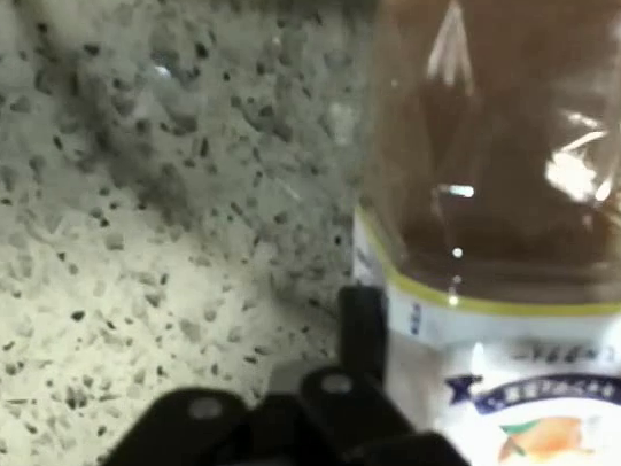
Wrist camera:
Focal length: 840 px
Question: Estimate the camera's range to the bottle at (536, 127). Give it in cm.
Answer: That's 14.4 cm.

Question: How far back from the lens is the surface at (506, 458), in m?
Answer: Looks like 0.157 m.

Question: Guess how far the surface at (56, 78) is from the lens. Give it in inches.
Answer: Depth: 6.8 in.

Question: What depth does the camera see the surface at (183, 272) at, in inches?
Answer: 7.4 in, roughly.

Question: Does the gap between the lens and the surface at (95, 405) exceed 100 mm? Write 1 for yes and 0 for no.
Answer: 1

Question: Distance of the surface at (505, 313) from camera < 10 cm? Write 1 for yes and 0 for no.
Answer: 0

